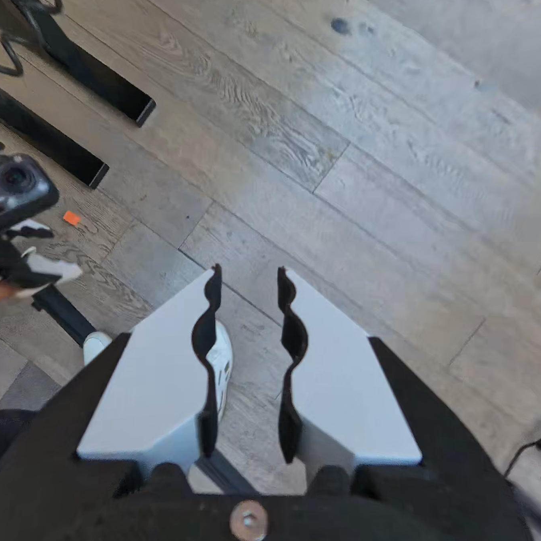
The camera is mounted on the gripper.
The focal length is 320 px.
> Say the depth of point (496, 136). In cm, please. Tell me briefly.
From where the picture was taken, point (496, 136) is about 90.6 centimeters away.
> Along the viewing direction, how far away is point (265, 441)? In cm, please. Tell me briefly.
Point (265, 441) sits 82.4 centimeters from the camera.
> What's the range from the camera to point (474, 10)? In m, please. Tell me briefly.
The depth of point (474, 10) is 0.941 meters.
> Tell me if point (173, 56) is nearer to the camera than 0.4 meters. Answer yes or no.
no
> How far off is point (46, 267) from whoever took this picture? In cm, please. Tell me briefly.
Measured from the camera, point (46, 267) is 32.6 centimeters away.
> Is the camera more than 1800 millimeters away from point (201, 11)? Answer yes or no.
no
